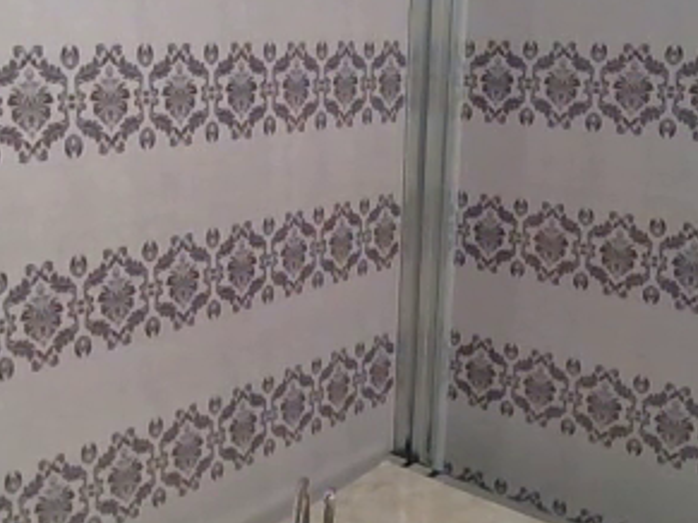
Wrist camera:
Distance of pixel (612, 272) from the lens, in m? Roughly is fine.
0.79 m

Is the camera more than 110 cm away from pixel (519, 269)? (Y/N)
N

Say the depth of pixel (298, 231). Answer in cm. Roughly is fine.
77 cm

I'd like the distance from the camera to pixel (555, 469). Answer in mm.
862 mm

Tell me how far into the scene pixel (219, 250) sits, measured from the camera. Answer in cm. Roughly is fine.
71 cm

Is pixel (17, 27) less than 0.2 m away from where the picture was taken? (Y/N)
N

